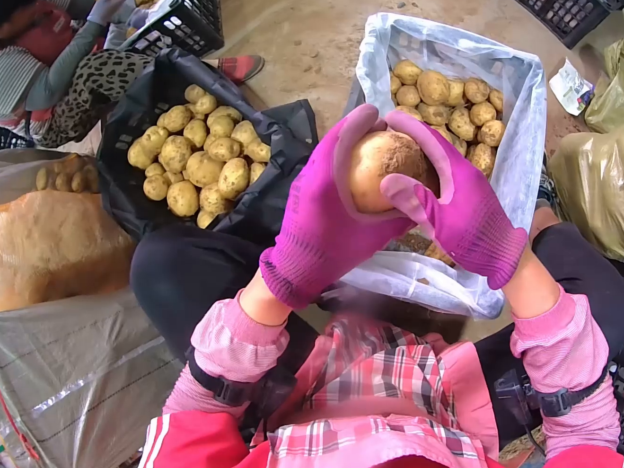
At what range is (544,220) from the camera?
1.409 ft

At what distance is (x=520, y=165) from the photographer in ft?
1.278

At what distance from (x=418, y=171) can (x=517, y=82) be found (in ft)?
1.489

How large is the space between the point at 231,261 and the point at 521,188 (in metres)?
0.445

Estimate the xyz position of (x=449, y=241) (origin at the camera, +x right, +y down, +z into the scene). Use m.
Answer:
(0.097, 0.004, 0.190)

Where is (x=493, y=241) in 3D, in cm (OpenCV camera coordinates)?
(13.0, 0.3, 18.1)

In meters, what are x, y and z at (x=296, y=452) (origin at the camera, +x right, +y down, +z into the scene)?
(-0.021, 0.197, 0.210)

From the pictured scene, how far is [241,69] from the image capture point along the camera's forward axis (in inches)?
29.35

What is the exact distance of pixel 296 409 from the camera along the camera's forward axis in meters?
0.349

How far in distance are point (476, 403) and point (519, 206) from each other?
0.308 meters

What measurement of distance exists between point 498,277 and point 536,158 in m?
0.326

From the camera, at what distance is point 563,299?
16.9cm

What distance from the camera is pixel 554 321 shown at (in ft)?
0.545

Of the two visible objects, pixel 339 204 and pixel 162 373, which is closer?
pixel 339 204

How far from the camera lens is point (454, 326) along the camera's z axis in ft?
2.115

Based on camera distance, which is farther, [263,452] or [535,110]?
[535,110]

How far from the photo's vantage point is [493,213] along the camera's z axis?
183mm

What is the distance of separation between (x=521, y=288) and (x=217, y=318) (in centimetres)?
27.9

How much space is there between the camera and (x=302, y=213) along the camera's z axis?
0.722ft

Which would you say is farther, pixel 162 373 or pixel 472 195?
pixel 162 373

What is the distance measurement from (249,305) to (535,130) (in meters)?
0.499
